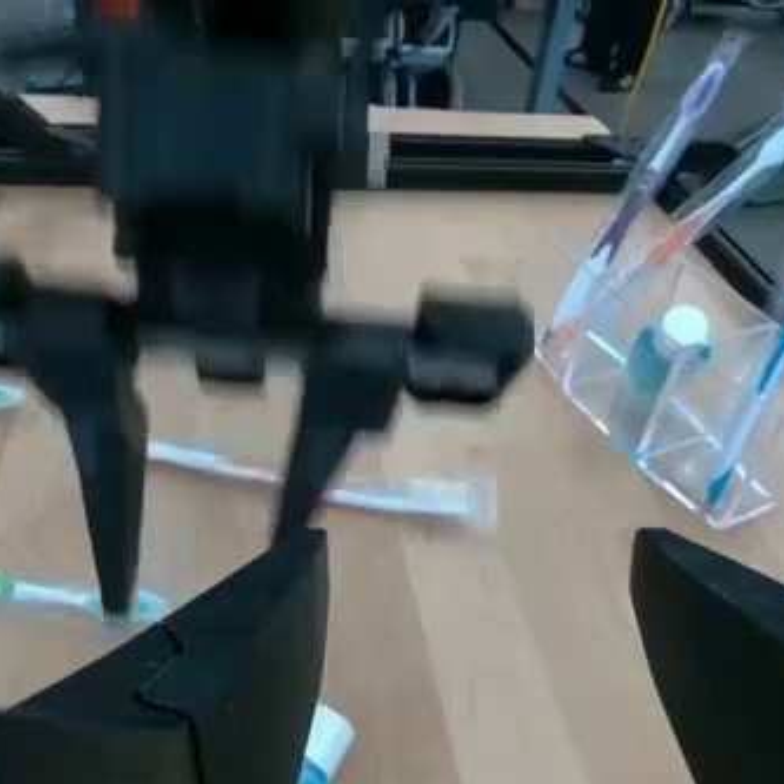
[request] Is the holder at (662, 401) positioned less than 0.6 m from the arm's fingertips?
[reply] Yes
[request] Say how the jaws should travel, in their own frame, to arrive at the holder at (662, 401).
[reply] Right by 0.131 m; down by 0.079 m; forward by 0.306 m
